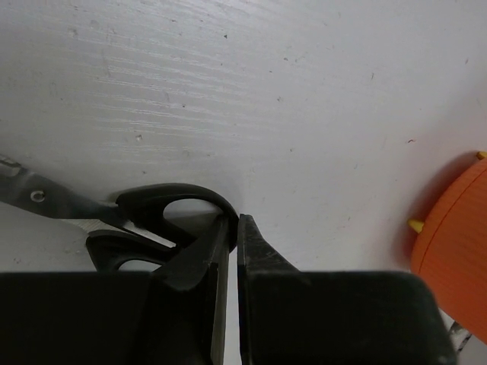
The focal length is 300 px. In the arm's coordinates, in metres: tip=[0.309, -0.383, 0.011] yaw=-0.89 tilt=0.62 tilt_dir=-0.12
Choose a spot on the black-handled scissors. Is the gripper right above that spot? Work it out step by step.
Black-handled scissors: at (151, 239)
Where the gripper would land: (233, 219)
Gap right in the picture ≈ -0.042 m
Gap up in the picture ≈ 0.012 m (as if seen from straight overhead; perspective puts the point's pixel below the landing spot)
Picture right, in the arm's axes = (cos(yaw), sin(yaw)) = (cos(-0.89), sin(-0.89)) = (0.629, -0.777)
Picture up, in the arm's axes = (-sin(yaw), cos(yaw)) = (0.777, 0.629)
Move = gap right × picture right + gap up × picture up = -0.042 × (0.629, -0.777) + 0.012 × (0.777, 0.629) = (-0.017, 0.040) m
Target = tip + move = (0.309, -0.383) + (-0.017, 0.040) = (0.292, -0.343) m
Length of the move = √((-0.017)² + 0.040²) = 0.043 m
Lined up (within 0.02 m)? 0.043 ≥ 0.02, so no
